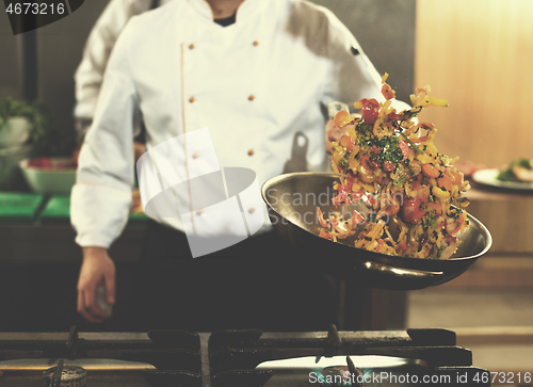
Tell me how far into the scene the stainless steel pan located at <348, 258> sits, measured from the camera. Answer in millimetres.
906 millimetres.

